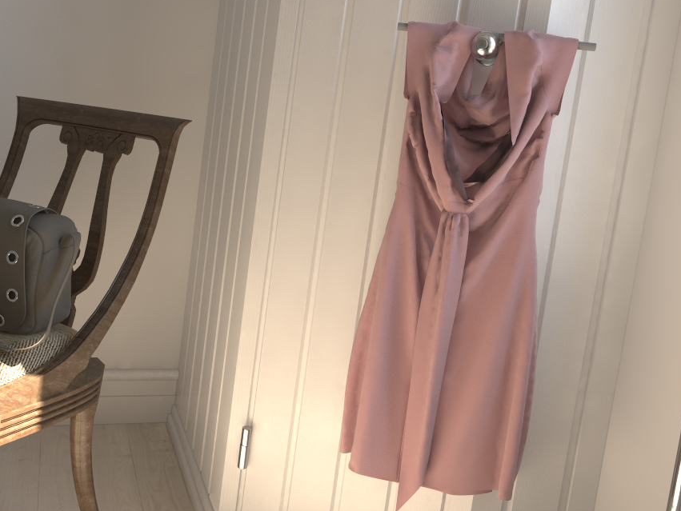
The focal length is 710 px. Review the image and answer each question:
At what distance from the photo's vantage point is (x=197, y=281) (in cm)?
192

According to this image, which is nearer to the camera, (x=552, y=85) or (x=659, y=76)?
(x=552, y=85)

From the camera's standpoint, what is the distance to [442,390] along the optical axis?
4.22 feet

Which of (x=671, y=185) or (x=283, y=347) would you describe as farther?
(x=283, y=347)

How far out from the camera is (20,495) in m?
1.63

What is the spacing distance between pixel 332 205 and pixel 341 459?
0.50m

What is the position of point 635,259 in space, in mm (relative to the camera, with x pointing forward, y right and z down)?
(1351, 555, 6)

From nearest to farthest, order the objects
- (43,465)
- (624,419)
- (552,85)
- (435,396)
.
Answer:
(552,85) → (435,396) → (624,419) → (43,465)

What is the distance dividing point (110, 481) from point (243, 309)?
624mm

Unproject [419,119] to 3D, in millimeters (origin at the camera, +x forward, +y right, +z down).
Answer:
(1212, 137, -236)

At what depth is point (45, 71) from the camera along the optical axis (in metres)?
1.77

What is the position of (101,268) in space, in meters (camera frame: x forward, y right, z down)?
(1.94, -0.66, 0.03)

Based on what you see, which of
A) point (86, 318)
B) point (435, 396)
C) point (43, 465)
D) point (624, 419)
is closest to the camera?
point (435, 396)

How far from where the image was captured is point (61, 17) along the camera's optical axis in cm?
175

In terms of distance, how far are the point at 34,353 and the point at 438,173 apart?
747 mm

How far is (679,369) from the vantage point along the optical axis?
4.15ft

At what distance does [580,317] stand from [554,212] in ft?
0.69

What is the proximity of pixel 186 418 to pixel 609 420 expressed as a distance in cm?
107

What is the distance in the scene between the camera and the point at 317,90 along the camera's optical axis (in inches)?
53.1

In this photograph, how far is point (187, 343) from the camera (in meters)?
1.98

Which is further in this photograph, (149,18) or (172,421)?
(172,421)

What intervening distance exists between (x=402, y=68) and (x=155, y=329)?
3.73ft

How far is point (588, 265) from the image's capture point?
4.30ft
